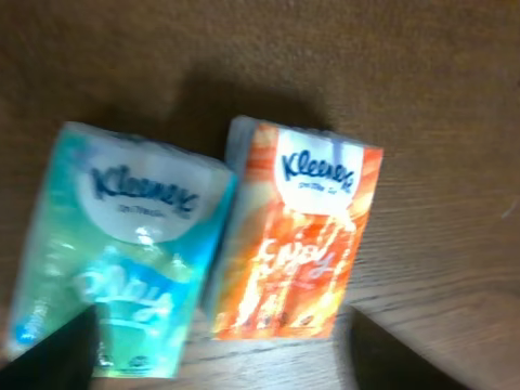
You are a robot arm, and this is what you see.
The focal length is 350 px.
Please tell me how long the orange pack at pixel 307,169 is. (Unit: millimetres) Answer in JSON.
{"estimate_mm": 70}
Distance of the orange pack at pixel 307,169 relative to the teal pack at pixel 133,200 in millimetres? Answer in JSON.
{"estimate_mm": 53}
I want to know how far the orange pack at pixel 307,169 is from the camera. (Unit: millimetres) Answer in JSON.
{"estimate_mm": 108}
